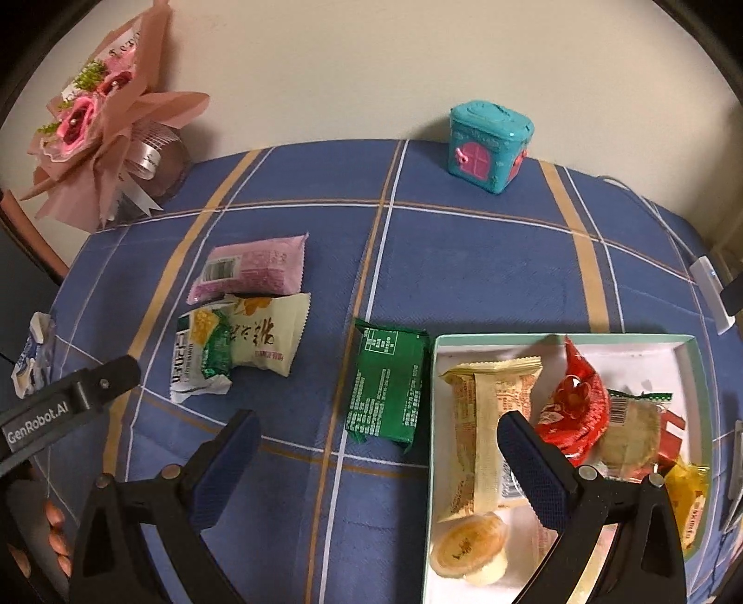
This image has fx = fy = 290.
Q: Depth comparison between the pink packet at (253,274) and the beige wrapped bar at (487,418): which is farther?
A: The pink packet
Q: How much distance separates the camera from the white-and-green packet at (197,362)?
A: 17 cm
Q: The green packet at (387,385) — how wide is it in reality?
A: 4 cm
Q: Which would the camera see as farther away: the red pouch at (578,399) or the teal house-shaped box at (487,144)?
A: The teal house-shaped box
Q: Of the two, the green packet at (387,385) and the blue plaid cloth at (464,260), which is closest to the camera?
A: The green packet
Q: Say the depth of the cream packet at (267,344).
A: 19 cm
